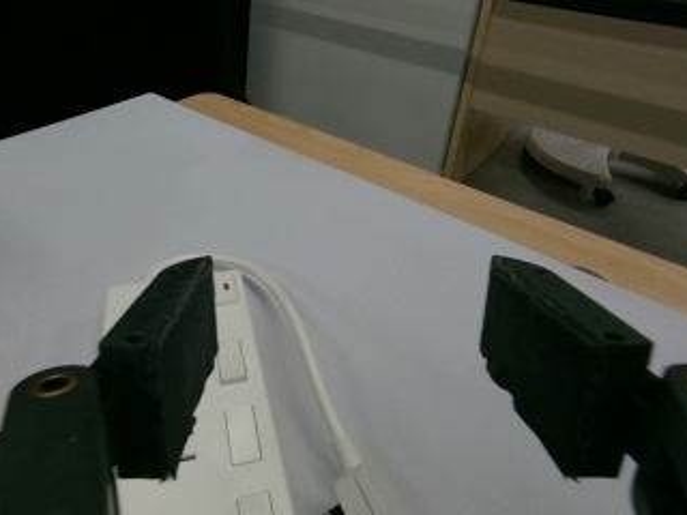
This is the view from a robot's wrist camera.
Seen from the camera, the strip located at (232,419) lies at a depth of 0.22 m.
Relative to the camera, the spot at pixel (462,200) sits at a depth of 0.49 m.
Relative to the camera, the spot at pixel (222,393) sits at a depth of 0.23 m.
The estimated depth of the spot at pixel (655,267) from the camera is 0.42 m.
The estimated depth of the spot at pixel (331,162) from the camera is 0.53 m.
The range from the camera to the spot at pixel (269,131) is 0.58 m.
